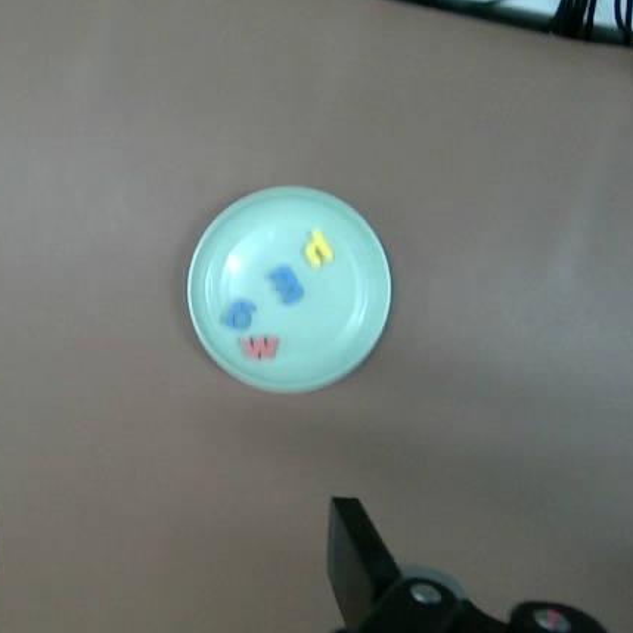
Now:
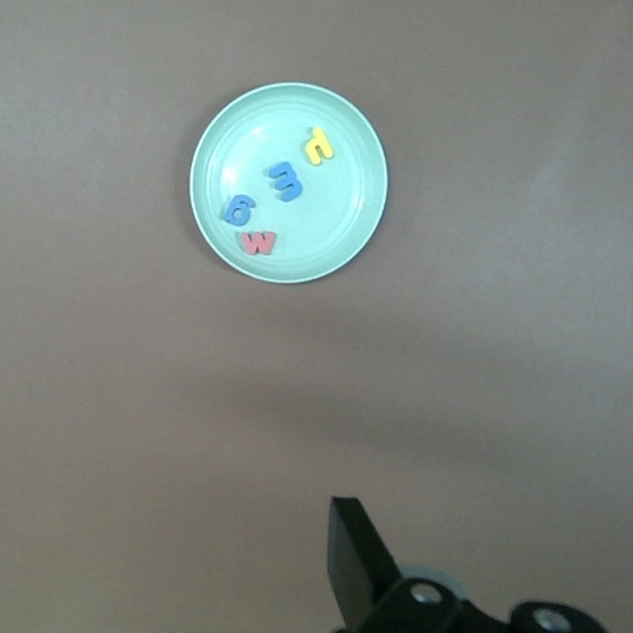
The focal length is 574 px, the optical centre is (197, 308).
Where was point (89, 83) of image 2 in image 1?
[87, 193]
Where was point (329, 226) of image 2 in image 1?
[333, 329]
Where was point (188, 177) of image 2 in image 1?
[185, 284]
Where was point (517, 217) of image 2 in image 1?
[530, 314]
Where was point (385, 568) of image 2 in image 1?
on the gripper
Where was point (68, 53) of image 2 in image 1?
[66, 166]
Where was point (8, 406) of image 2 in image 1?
[6, 518]
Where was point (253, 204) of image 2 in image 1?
[253, 308]
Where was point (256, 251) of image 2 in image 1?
[258, 356]
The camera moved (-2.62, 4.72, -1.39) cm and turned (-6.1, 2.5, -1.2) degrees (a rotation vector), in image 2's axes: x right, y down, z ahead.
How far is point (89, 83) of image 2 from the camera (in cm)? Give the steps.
In image 1: (87, 193)
Lens distortion: small
Without the rotation = (87, 193) rotated by (6.1, -2.5, 1.2) degrees = (60, 124)
Shift in y = 124 - 83 = 41 px
Pixels from centre = 124 - 308 = -184 px
Depth = (focal length * move down - pixels from centre * move ahead) / shift = (574 * 4.72 - (-184) * (-1.39)) / 41 = (2709.28 - 255.76) / 41 = 2453.52 / 41 = 59.8 cm
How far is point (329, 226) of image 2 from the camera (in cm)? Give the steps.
In image 1: (333, 329)
Lens distortion: small
Without the rotation = (333, 329) rotated by (6.1, -2.5, 1.2) degrees = (307, 270)
Shift in y = 270 - 226 = 44 px
Pixels from centre = 270 - 308 = -38 px
Depth = (focal length * move down - pixels from centre * move ahead) / shift = (574 * 4.72 - (-38) * (-1.39)) / 44 = (2709.28 - 52.82) / 44 = 2656.46 / 44 = 60.4 cm
